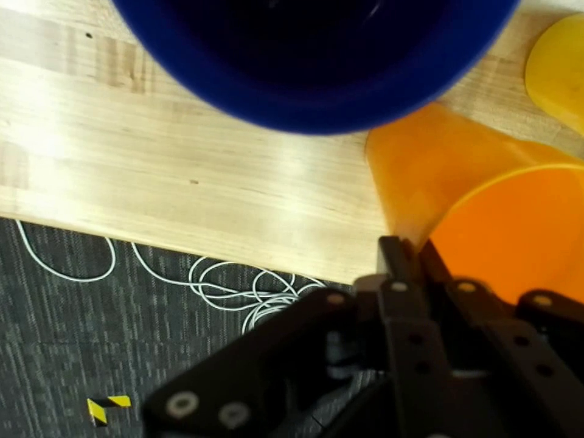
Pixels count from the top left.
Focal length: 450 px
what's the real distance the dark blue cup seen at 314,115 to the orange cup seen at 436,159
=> Close to 8.7 centimetres.
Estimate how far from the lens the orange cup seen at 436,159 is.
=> 17.7 centimetres from the camera.
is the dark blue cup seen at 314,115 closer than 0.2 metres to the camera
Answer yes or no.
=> yes
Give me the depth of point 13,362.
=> About 164.0 centimetres from the camera.
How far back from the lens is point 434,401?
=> About 7.4 centimetres.
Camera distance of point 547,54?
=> Somewhere near 24.1 centimetres.
